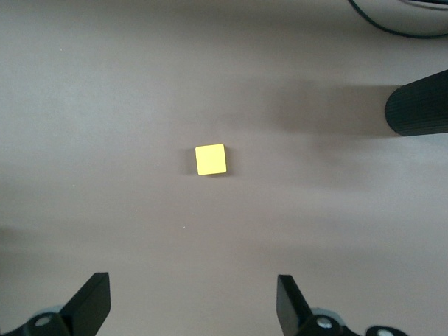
Give the pixel coordinates of the block. Format: JSON
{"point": [210, 159]}
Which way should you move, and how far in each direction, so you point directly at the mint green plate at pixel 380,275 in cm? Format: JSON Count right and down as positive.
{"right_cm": null, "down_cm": null}
